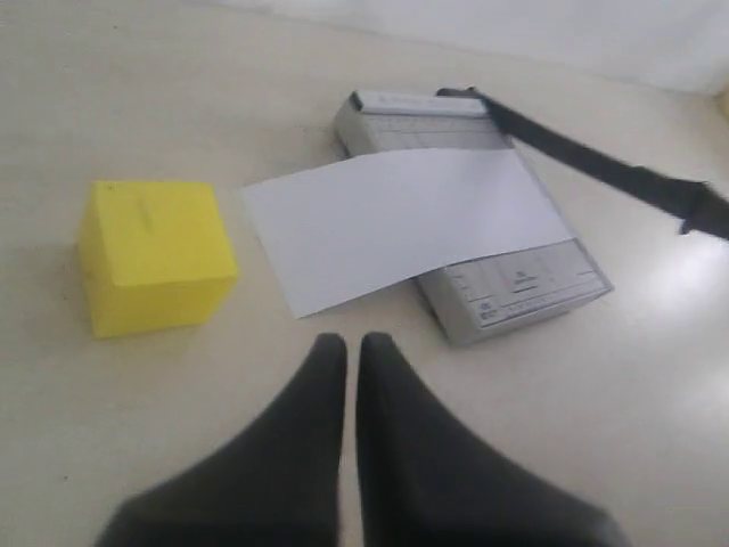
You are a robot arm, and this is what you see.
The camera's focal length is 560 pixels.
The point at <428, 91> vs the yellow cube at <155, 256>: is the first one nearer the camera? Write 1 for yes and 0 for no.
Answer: 0
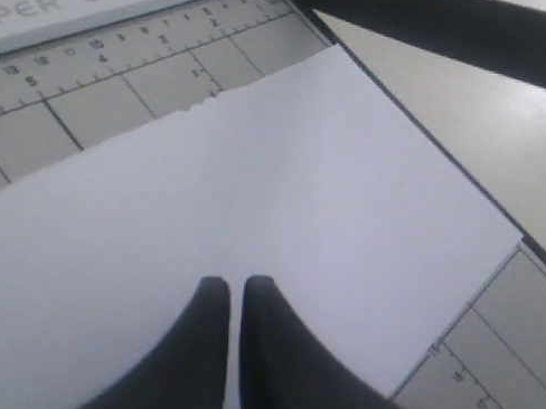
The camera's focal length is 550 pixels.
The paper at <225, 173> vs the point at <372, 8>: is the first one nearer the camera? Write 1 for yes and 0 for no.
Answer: 1
